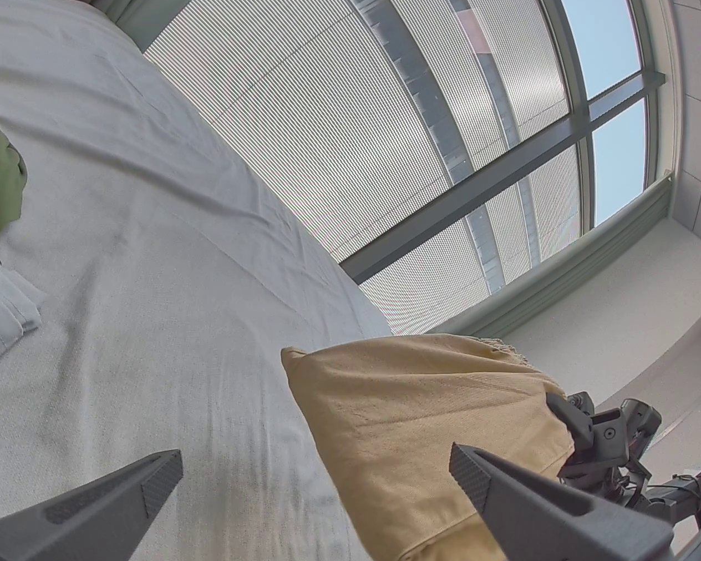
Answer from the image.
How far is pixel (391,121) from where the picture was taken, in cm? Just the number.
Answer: 116.9
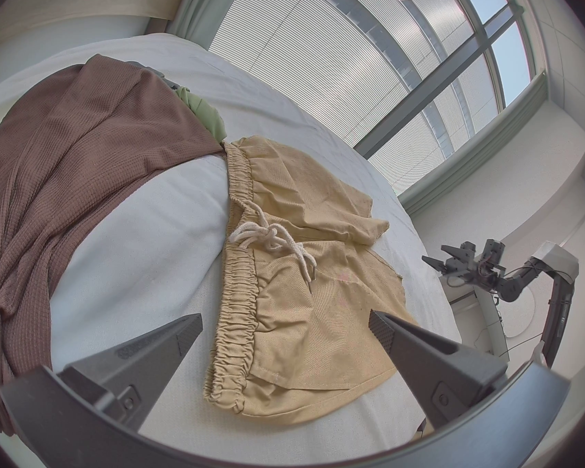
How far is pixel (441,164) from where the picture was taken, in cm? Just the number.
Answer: 139.9
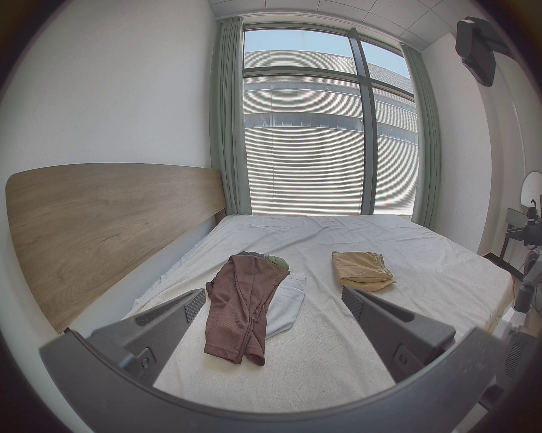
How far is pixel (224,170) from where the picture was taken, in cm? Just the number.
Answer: 135.9
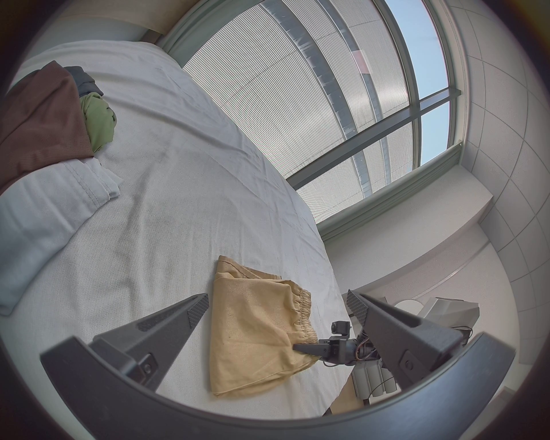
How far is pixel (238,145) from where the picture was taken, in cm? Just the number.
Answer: 69.3
